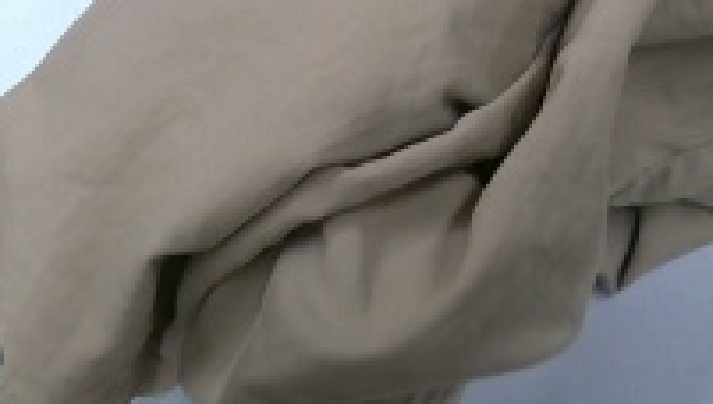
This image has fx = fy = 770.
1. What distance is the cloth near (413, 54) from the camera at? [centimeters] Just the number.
12.2
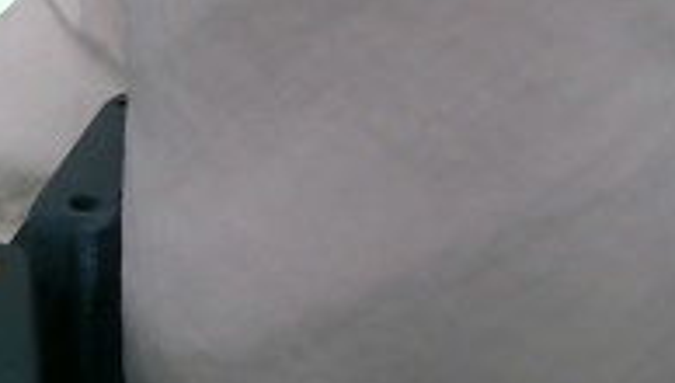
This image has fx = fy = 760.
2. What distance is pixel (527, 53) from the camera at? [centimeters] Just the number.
6.2
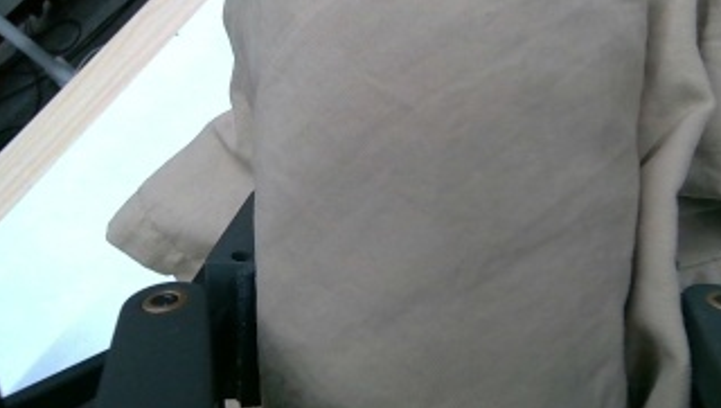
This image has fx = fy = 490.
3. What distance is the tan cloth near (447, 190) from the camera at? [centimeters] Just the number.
6.3
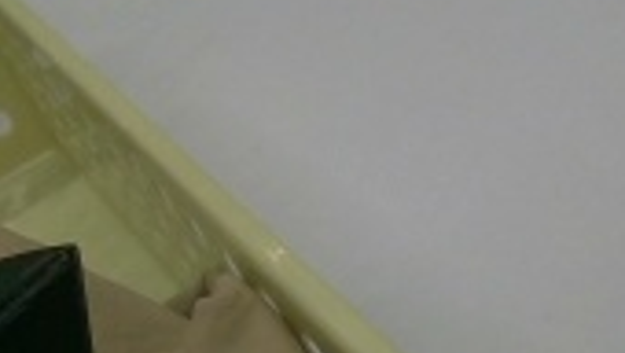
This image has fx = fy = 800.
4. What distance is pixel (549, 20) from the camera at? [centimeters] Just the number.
30.7
